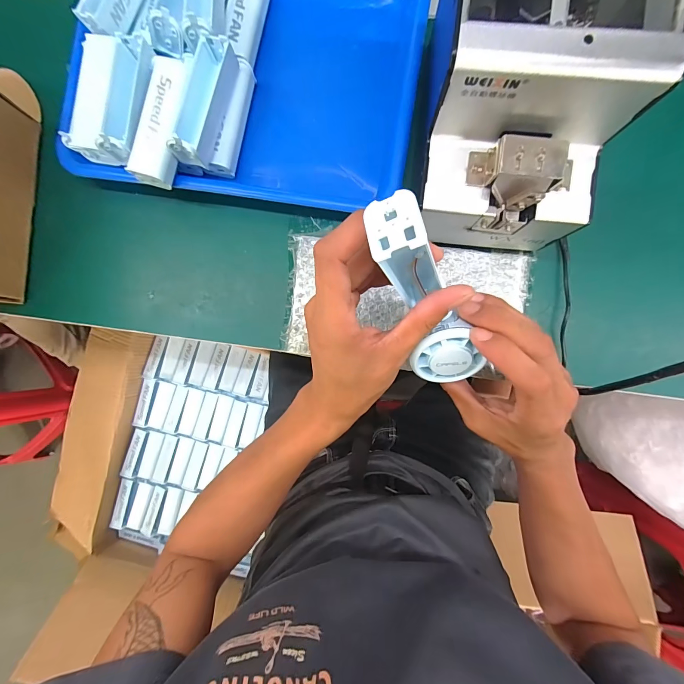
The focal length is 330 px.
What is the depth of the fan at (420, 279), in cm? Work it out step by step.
Edges: (377, 201), (456, 381)
Physical size ≈ 12.3 cm
Apparent size = √((456 - 377)² + (381 - 201)²) = 197 px
Depth = focal length × physical size / apparent size = 330 × 12.3 / 197 = 20.6 cm
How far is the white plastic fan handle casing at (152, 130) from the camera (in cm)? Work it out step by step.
Edges: (179, 59), (147, 184)
Physical size ≈ 11.4 cm
Apparent size = √((179 - 147)² + (184 - 59)²) = 129 px
Depth = focal length × physical size / apparent size = 330 × 11.4 / 129 = 29.2 cm
